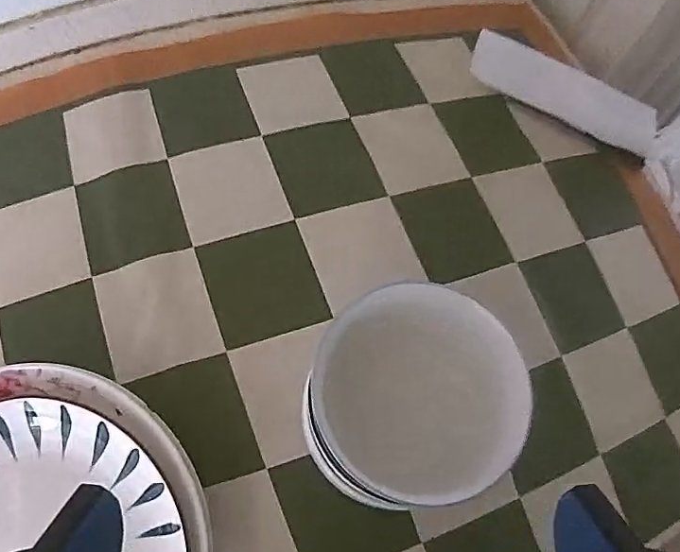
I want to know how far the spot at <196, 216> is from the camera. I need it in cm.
about 40.5 cm
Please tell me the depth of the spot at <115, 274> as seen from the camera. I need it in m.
about 0.377 m
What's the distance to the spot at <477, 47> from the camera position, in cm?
about 50.6 cm
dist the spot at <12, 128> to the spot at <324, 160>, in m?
about 0.259 m
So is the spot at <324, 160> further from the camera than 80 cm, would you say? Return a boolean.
false
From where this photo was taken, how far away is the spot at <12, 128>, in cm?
about 41.6 cm
